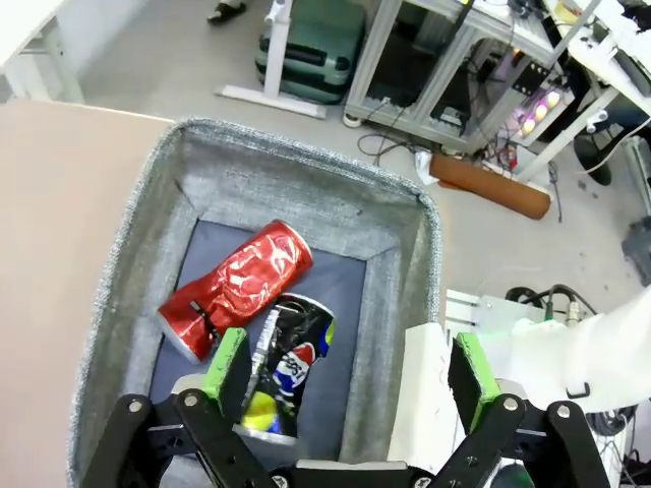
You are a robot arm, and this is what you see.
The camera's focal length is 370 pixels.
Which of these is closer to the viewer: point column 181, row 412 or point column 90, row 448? point column 181, row 412
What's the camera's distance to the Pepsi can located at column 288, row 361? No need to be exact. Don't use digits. ten inches
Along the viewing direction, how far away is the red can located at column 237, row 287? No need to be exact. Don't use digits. ten inches
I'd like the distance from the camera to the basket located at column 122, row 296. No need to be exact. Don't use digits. nine inches
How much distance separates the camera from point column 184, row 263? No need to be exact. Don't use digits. twelve inches
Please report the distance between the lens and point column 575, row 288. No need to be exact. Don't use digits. sixty-one inches
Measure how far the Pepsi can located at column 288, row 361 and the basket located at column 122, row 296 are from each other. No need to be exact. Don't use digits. five inches
